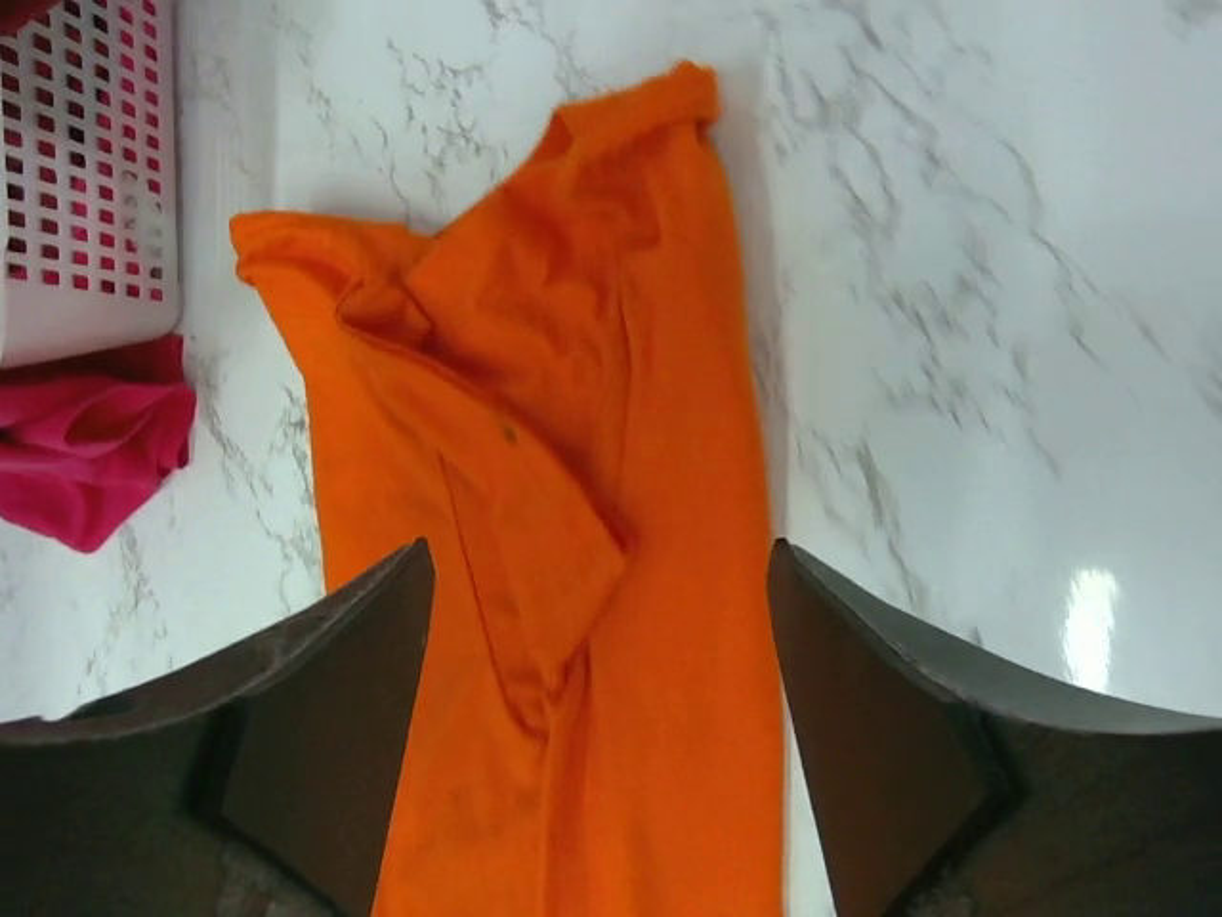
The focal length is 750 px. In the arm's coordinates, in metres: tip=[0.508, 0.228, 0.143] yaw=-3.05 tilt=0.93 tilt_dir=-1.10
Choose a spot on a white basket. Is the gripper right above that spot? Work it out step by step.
White basket: at (86, 71)
Where the gripper would land: (745, 517)
Offset right in the image ≈ -0.276 m
Offset up in the image ≈ 0.187 m
Image right, in the arm's axes = (cos(yaw), sin(yaw)) = (cos(-3.05), sin(-3.05)) = (-0.996, -0.091)
Image up, in the arm's axes = (-sin(yaw), cos(yaw)) = (0.091, -0.996)
Move = offset right × image right + offset up × image up = -0.276 × (-0.996, -0.091) + 0.187 × (0.091, -0.996) = (0.292, -0.161) m
Target = tip + move = (0.508, 0.228) + (0.292, -0.161) = (0.800, 0.067) m
Length of the move = √(0.292² + (-0.161)²) = 0.333 m
Lined up (within 0.02 m)? 0.333 ≥ 0.02, so no
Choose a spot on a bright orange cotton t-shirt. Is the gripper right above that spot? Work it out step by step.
Bright orange cotton t-shirt: at (527, 381)
Where the gripper would land: (745, 517)
Offset right in the image ≈ -0.080 m
Offset up in the image ≈ 0.048 m
Image right, in the arm's axes = (cos(yaw), sin(yaw)) = (cos(-3.05), sin(-3.05)) = (-0.996, -0.091)
Image up, in the arm's axes = (-sin(yaw), cos(yaw)) = (0.091, -0.996)
Move = offset right × image right + offset up × image up = -0.080 × (-0.996, -0.091) + 0.048 × (0.091, -0.996) = (0.084, -0.041) m
Target = tip + move = (0.508, 0.228) + (0.084, -0.041) = (0.592, 0.187) m
Length of the move = √(0.084² + (-0.041)²) = 0.093 m
Lined up (within 0.02 m)? 0.093 ≥ 0.02, so no
